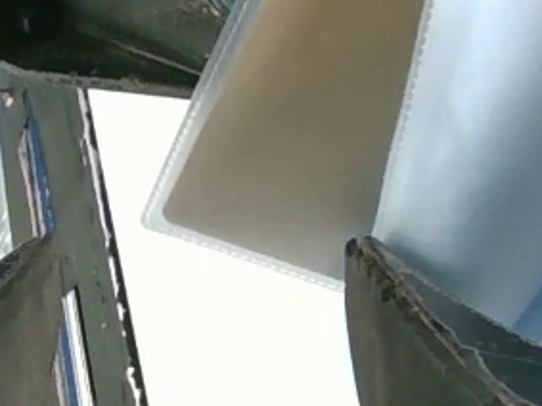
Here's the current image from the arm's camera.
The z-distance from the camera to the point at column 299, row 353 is 21.8 cm.
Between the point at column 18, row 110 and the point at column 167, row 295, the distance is 20.0 cm.
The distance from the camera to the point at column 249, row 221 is 14.8 cm.
